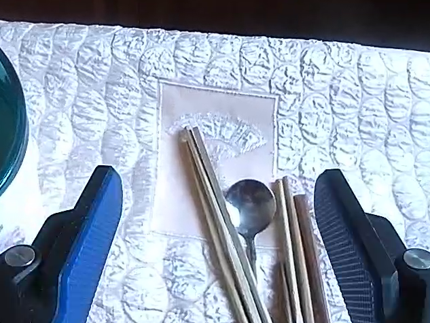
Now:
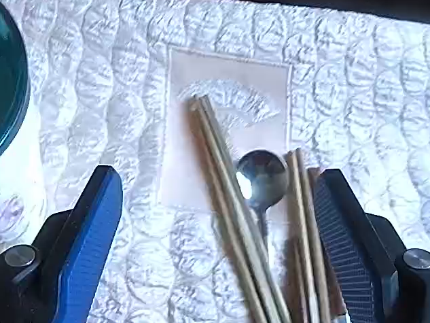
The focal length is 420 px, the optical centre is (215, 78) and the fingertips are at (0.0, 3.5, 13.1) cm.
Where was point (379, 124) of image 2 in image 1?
[364, 150]
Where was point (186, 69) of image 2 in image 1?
[176, 103]
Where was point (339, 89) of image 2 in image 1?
[324, 118]
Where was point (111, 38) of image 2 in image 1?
[104, 73]
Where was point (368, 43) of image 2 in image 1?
[353, 72]
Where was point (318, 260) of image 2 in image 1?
[304, 282]
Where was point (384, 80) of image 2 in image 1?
[369, 108]
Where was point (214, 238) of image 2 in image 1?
[205, 264]
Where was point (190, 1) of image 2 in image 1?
[179, 36]
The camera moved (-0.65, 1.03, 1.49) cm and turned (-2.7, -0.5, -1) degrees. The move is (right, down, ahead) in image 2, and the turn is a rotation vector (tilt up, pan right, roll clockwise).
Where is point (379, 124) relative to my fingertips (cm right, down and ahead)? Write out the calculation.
Match in image 1: (364, 150)
Lens distortion: too large to triangulate
Depth ≈ 33.7 cm
Right of the camera ≈ 13.9 cm
Down from the camera ≈ 3.9 cm
From the fingertips = (right, down, depth) − fingertips = (13.9, 3.9, 33.7) − (0.0, 3.5, 13.1) = (13.9, 0.4, 20.6) cm
Between the fingers? no
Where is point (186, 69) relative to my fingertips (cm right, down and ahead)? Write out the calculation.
Match in image 1: (176, 103)
Lens distortion: too large to triangulate
Depth ≈ 33.5 cm
Right of the camera = (x − centre x) × depth / focal length = (186 − 215) × 33.5 / 420 = -2.3 cm
Down from the camera = (y − centre y) × depth / focal length = (69 − 78) × 33.5 / 420 = -0.7 cm
From the fingertips = (right, down, depth) − fingertips = (-2.3, -0.7, 33.5) − (0.0, 3.5, 13.1) = (-2.3, -4.2, 20.4) cm
Between the fingers? no
